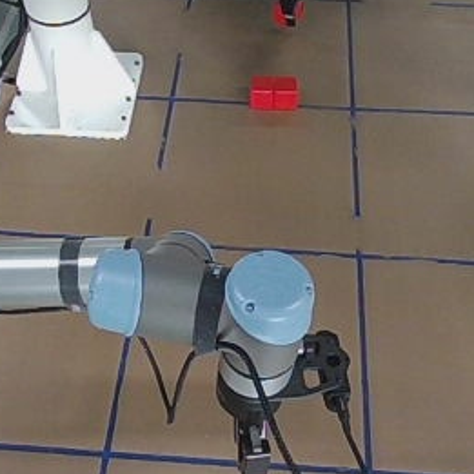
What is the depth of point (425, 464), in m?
1.01
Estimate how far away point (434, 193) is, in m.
1.33
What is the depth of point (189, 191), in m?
1.33
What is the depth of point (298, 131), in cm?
142.8
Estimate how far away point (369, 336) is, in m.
1.14
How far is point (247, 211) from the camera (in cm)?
130.0
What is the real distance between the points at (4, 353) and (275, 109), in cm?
75.6
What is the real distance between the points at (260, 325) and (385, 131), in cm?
98.7
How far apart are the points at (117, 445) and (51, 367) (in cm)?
17.9
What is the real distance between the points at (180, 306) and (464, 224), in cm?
87.0
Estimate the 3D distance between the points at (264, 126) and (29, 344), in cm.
67.0
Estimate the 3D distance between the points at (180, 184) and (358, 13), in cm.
70.7
